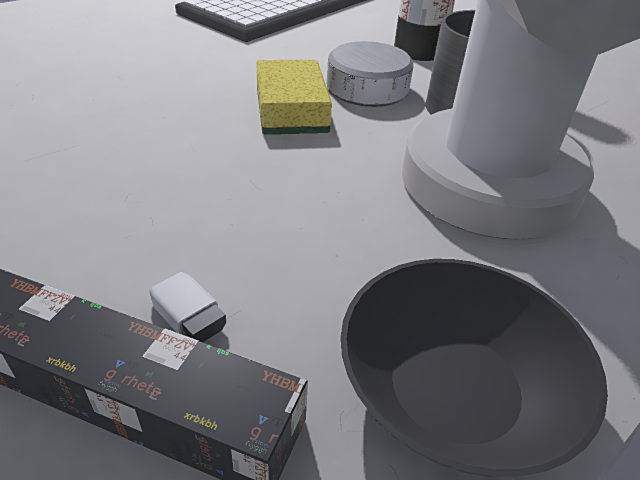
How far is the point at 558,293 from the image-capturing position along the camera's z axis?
337 mm

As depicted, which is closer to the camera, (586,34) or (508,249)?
(586,34)

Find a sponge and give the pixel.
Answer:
(292, 97)

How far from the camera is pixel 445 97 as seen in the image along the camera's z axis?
1.588 ft

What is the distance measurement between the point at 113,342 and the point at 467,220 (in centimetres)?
24.1

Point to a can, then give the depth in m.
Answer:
(369, 73), 0.493 m

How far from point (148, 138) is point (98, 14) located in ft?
1.06

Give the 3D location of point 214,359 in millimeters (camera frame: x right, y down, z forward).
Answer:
(-49, 55, 244)

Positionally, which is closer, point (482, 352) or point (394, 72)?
point (482, 352)

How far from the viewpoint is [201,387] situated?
0.763ft

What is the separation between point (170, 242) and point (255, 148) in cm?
13.1

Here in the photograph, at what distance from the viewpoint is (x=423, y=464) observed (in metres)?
0.25

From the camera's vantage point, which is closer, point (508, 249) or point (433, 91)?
point (508, 249)

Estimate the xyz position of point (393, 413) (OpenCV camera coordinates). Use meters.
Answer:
(0.036, 0.084, 0.255)

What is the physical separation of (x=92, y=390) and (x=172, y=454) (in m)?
0.05

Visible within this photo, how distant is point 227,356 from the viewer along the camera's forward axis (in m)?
0.24

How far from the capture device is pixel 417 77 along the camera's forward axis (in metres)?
0.57

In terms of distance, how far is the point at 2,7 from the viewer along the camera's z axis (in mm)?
670

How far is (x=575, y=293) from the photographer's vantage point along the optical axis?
337mm
